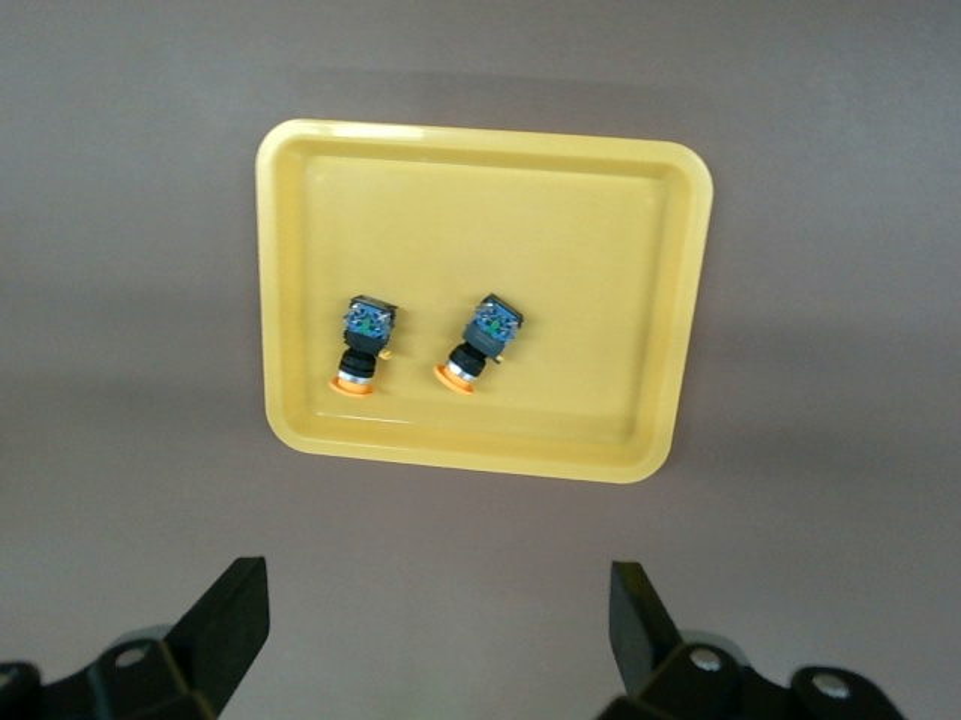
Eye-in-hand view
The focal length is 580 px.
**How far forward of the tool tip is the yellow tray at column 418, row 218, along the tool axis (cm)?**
31.2

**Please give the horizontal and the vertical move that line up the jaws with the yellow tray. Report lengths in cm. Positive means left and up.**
(+3.8, +13.8)

